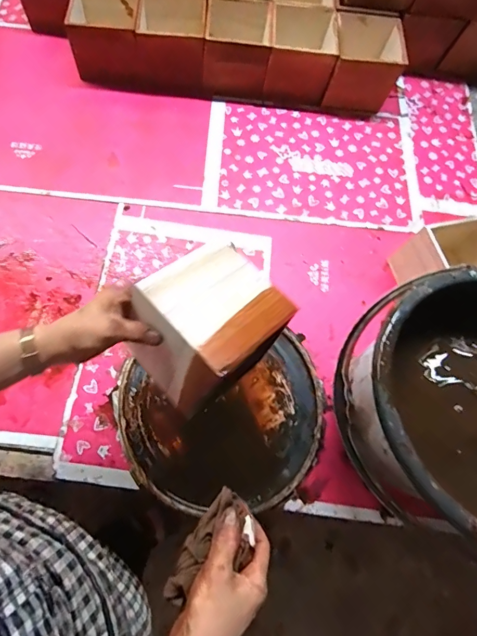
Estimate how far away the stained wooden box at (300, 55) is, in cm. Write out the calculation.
Opposite edges: (301, 6), (301, 107)
True span ≈ 20.8 cm
Apparent span = 107 - 6 = 101 px
Focal length ≈ 400 px
Depth = focal length · true span / apparent span = 400 · 20.8 / 101 = 82.4 cm
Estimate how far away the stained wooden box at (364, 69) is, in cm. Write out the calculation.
Opposite edges: (362, 12), (362, 115)
True span ≈ 21.0 cm
Apparent span = 115 - 12 = 103 px
Depth = focal length · true span / apparent span = 400 · 21.0 / 103 = 81.6 cm
